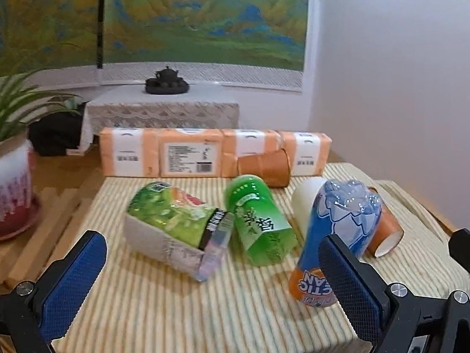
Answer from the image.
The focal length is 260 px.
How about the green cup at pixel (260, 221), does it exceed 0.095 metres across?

No.

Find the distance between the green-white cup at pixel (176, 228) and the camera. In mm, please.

239 millimetres.

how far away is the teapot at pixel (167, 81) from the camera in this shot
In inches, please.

52 inches.

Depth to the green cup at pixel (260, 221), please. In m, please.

0.28 metres.

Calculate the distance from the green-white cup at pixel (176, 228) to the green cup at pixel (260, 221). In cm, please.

10 centimetres.

